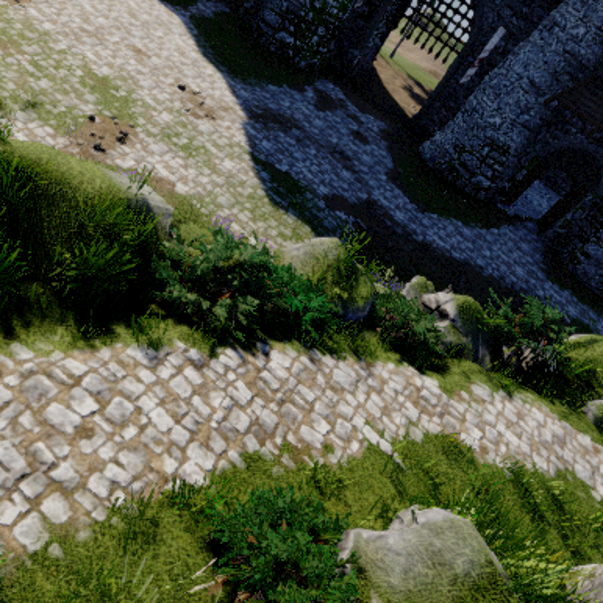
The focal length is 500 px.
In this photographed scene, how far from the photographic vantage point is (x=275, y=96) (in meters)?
23.5

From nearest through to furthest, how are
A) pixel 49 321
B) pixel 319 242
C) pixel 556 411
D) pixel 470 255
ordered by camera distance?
pixel 49 321
pixel 319 242
pixel 556 411
pixel 470 255

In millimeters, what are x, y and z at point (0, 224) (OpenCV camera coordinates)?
(-4291, -1099, 6692)

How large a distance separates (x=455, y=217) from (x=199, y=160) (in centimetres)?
1272

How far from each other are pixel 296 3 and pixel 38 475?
26840 millimetres

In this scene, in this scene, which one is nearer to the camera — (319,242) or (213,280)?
(213,280)

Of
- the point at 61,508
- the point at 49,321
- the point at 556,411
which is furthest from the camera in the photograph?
the point at 556,411

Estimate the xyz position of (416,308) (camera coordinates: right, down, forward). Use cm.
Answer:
(276, 22, 1289)

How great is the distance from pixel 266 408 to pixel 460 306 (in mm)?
7033

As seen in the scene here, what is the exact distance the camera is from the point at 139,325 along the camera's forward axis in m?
7.66

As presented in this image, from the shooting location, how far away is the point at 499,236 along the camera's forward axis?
81.8 feet

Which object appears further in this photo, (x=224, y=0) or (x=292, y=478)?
(x=224, y=0)

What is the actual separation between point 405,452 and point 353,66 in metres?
26.5

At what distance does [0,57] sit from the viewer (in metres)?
14.9

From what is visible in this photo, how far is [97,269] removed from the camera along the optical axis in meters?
7.52

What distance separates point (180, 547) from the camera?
213 inches

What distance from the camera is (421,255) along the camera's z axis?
65.9ft

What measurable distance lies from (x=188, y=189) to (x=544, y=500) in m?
11.8

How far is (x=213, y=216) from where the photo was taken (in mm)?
14680

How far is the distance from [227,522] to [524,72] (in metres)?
24.2

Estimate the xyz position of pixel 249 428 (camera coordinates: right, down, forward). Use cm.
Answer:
(-81, 192, 737)

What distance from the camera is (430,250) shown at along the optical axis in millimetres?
20633

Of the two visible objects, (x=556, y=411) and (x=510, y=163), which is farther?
(x=510, y=163)
